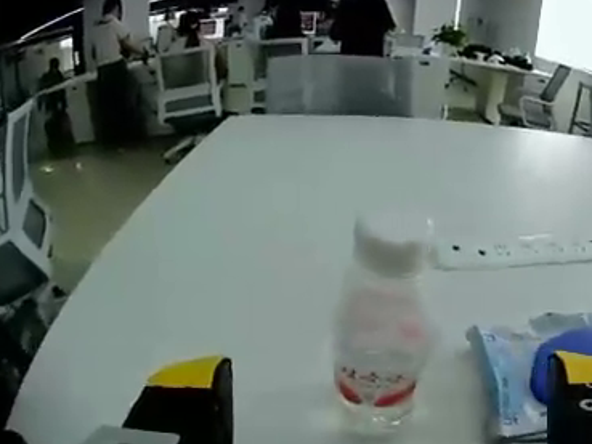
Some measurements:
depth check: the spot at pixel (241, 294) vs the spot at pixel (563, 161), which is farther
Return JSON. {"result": "spot at pixel (563, 161)"}
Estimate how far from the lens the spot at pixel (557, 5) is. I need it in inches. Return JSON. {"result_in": 98.2}
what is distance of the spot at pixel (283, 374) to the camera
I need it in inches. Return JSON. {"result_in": 10.4}
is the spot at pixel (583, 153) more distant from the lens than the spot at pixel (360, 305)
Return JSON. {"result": true}
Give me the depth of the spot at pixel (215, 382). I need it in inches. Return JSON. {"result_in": 3.7}
